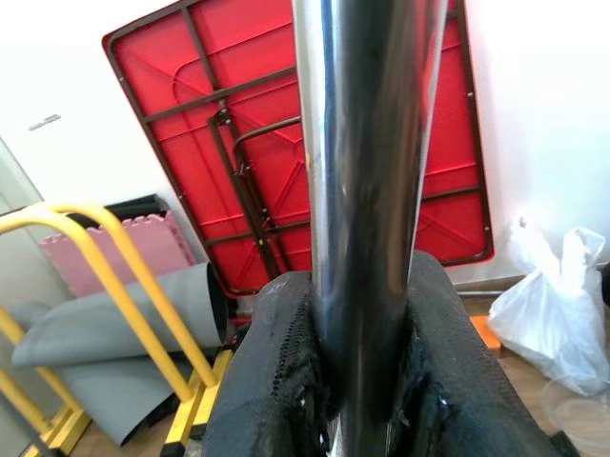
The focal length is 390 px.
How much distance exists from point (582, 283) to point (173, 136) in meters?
1.09

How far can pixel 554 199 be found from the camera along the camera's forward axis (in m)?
1.05

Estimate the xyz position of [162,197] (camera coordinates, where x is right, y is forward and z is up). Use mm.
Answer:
(-470, 1287, 84)

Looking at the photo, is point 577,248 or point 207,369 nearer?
point 577,248

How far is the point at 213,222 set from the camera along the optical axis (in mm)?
1212

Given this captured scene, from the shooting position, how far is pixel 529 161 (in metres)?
1.01

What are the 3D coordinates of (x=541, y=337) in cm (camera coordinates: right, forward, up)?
(56.5, 93.1, -27.4)

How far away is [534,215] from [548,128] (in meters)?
0.24

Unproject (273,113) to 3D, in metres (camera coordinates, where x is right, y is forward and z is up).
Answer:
(-0.084, 1.017, 0.285)

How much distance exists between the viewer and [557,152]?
0.99 metres

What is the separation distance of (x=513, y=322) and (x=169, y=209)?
3.461 feet

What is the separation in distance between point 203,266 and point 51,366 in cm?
51.0

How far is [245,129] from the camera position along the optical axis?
3.446ft

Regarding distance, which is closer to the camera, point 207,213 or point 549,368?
point 549,368

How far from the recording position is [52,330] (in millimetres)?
1144

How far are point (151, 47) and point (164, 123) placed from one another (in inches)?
7.69

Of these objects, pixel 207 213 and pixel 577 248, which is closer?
pixel 577 248

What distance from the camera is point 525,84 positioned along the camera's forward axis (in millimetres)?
936

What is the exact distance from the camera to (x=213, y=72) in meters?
1.00

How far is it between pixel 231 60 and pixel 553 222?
3.162ft

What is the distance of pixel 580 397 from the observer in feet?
2.85
